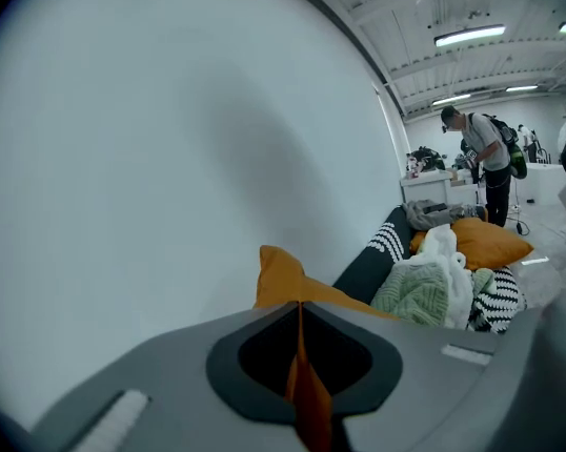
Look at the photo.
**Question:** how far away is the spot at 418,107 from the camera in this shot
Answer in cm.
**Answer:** ~322.7cm

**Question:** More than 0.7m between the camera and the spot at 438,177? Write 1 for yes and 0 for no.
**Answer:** 1

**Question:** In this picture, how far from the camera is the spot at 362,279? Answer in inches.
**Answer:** ~16.8in

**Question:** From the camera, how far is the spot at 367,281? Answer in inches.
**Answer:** ~16.9in

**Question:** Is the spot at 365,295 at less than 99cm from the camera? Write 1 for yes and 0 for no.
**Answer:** 1

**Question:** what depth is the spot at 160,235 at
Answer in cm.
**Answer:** ~19.0cm

